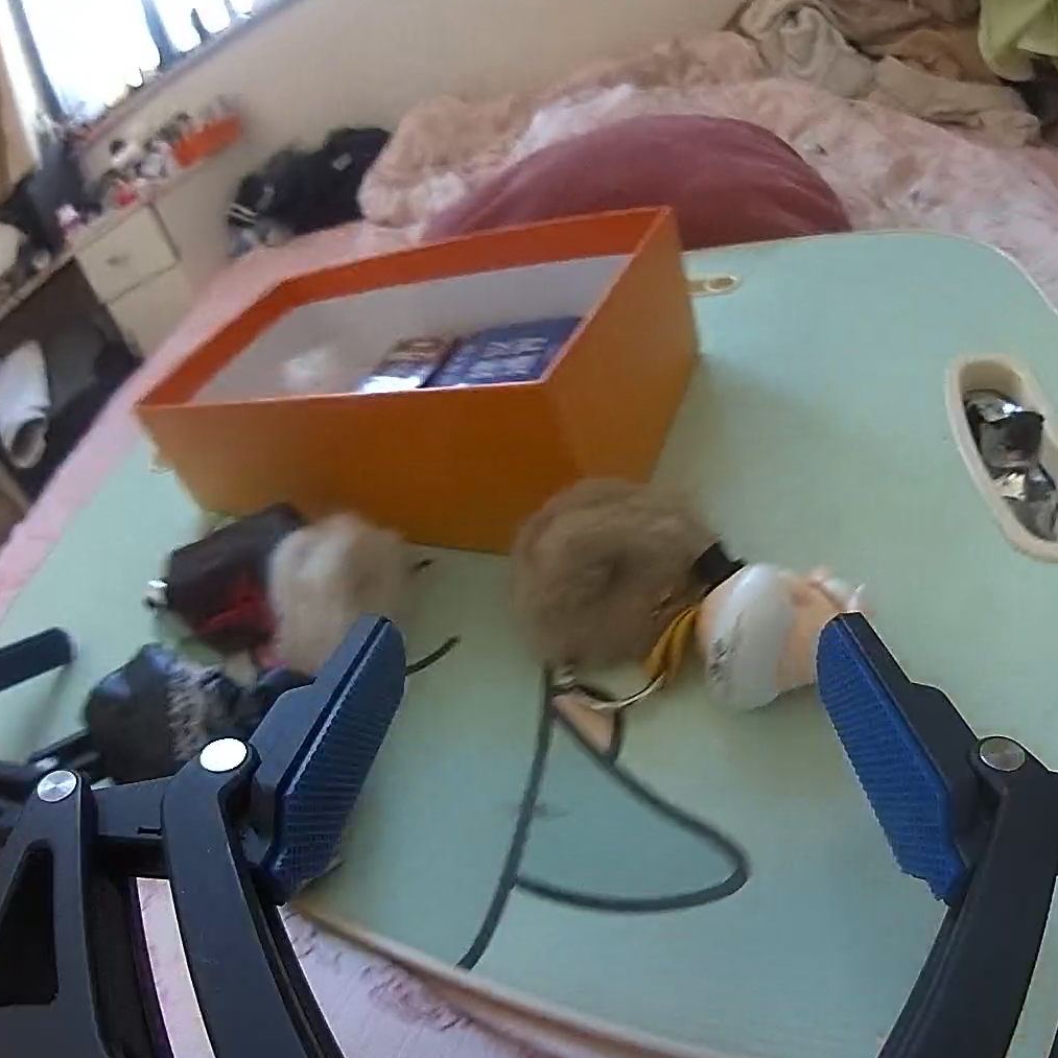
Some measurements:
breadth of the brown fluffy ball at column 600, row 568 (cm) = 5
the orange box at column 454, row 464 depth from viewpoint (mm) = 189
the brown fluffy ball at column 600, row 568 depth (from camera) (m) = 0.15
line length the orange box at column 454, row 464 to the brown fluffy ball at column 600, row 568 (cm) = 6
